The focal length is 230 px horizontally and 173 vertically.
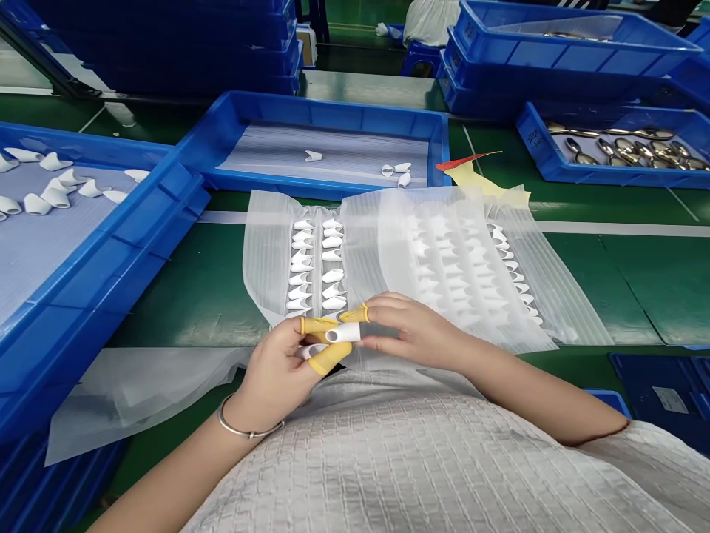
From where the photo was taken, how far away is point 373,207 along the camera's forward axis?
43.4cm

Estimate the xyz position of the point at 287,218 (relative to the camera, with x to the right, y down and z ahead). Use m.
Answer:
(-0.130, -0.122, 0.441)

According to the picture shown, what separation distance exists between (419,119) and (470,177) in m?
0.273

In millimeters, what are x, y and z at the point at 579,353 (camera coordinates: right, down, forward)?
(1252, 643, 1273)

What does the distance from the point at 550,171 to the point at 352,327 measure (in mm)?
743

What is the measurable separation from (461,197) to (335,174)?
296 mm

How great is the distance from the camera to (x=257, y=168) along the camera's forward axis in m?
0.554

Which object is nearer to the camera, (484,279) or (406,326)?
(406,326)

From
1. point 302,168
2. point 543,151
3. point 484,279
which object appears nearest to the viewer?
point 484,279

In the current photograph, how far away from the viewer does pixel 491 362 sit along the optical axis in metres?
0.226

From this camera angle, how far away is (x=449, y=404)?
215mm

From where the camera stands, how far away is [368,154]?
609 millimetres

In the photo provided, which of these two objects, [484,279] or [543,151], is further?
[543,151]

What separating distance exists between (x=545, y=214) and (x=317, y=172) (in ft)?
1.906

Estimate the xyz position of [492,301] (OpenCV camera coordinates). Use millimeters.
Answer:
(236, 79, 394)

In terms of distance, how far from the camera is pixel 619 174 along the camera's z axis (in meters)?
0.591

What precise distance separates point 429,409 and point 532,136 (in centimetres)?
91.1

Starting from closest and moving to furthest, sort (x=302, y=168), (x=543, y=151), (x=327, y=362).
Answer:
(x=327, y=362) → (x=302, y=168) → (x=543, y=151)

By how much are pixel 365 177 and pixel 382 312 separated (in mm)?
476

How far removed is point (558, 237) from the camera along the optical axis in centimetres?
52.2

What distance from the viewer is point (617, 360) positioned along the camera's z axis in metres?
1.182

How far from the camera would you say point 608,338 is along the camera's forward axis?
0.327m

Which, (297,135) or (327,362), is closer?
(327,362)
